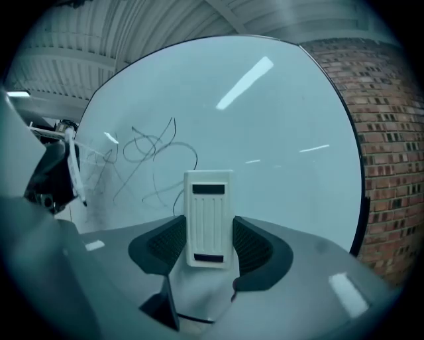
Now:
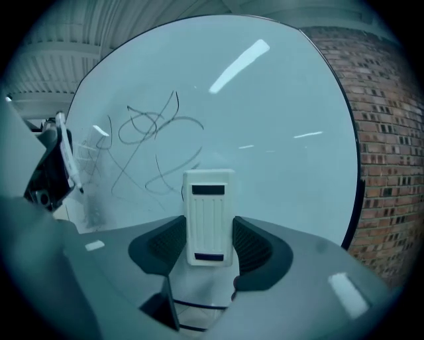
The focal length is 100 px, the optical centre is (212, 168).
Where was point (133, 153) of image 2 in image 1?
[135, 170]
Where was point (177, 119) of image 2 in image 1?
[174, 144]
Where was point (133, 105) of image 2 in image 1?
[137, 127]
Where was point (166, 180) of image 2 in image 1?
[161, 197]
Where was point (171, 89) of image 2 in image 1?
[170, 115]
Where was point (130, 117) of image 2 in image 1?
[134, 138]
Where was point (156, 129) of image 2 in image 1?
[154, 151]
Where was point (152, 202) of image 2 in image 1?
[148, 215]
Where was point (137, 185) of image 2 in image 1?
[136, 199]
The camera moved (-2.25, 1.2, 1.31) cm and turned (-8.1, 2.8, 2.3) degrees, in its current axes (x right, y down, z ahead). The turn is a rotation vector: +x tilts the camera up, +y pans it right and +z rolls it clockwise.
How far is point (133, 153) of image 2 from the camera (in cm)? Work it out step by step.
Same point in image 1: (135, 170)
Lens distortion: too large to triangulate
Depth ~ 13.7 cm
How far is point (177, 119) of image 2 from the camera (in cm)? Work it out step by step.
Same point in image 1: (174, 144)
Lens distortion: small
Without the rotation = (174, 144) rotated by (8.1, -2.8, -2.3) degrees = (165, 130)
Shift in x = 165 - 177 = -12 px
Pixels from centre = 165 - 212 = -47 px
Depth = (focal length * move right - pixels from centre * move ahead) / shift = (100 * (-2.25) - (-47) * 1.31) / (-12) = (-225 - (-61.57)) / (-12) = -163.43 / (-12) = 13.6 cm
